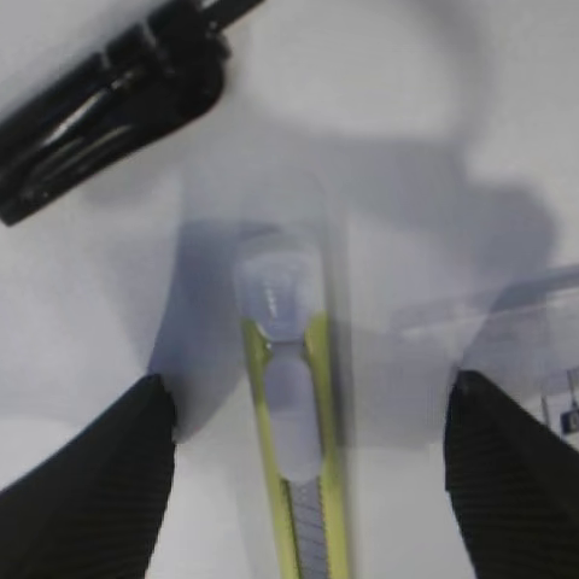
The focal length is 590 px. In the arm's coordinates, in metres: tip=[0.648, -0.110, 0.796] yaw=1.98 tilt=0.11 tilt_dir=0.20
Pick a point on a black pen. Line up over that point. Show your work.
Black pen: at (157, 77)
Where the gripper would land: (305, 391)
Error right in the image ≈ -0.023 m
Error up in the image ≈ 0.063 m
Image right, in the arm's axes = (cos(yaw), sin(yaw)) = (cos(1.98), sin(1.98)) = (-0.398, 0.917)
Image up, in the arm's axes = (-sin(yaw), cos(yaw)) = (-0.917, -0.398)
Move = error right × image right + error up × image up = -0.023 × (-0.398, 0.917) + 0.063 × (-0.917, -0.398) = (-0.049, -0.046) m
Target = tip + move = (0.648, -0.110) + (-0.049, -0.046) = (0.599, -0.156) m
Length of the move = √((-0.049)² + (-0.046)²) = 0.067 m
Lined up before moving (within 0.02 m)? 0.067 ≥ 0.02, so no
